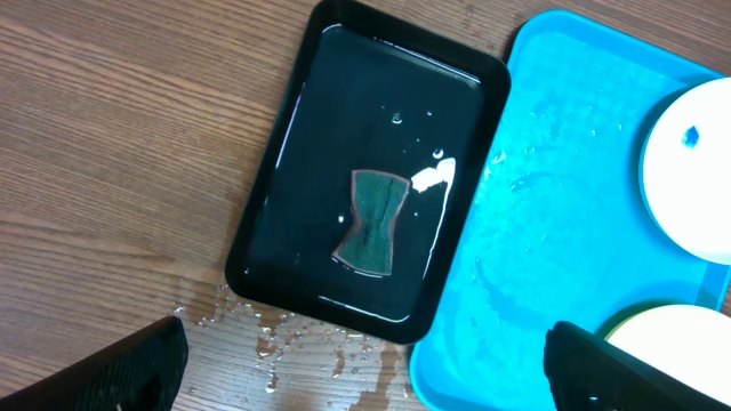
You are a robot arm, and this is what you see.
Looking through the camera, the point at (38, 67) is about 33 centimetres away.
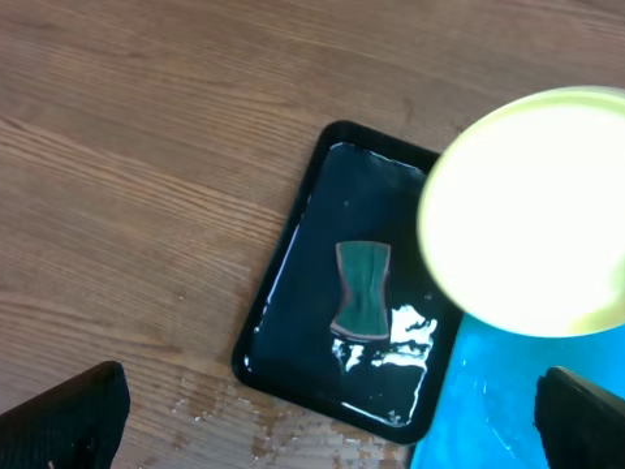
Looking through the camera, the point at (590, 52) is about 48 centimetres away.
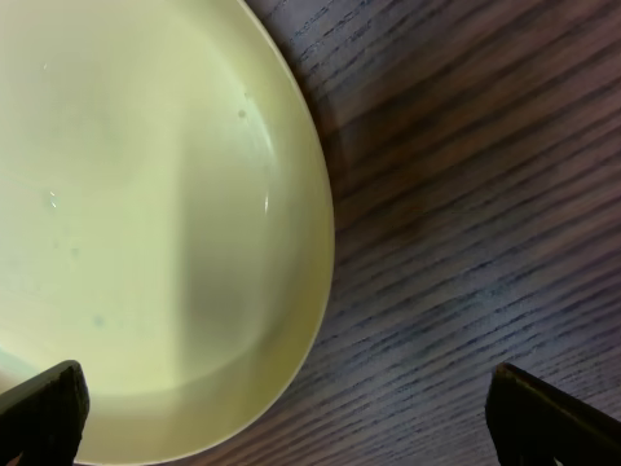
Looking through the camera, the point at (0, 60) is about 12 centimetres away.
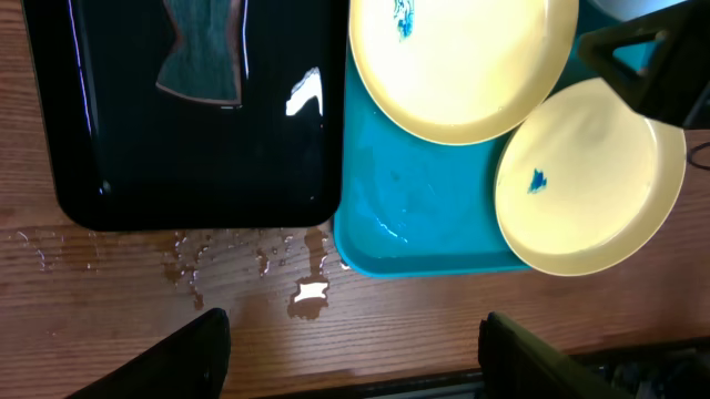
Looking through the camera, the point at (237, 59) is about 26 centimetres away.
